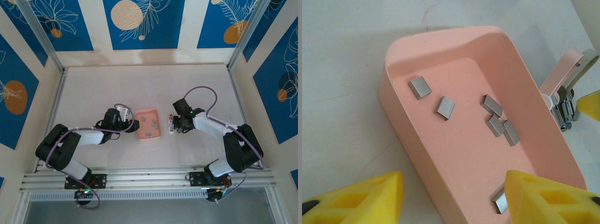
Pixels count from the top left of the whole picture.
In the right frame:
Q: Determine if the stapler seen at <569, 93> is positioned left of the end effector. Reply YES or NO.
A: NO
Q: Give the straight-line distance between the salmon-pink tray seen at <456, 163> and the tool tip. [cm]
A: The gap is 5.5 centimetres.
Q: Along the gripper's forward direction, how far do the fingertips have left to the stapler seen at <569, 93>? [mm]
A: 173 millimetres in the pointing direction.
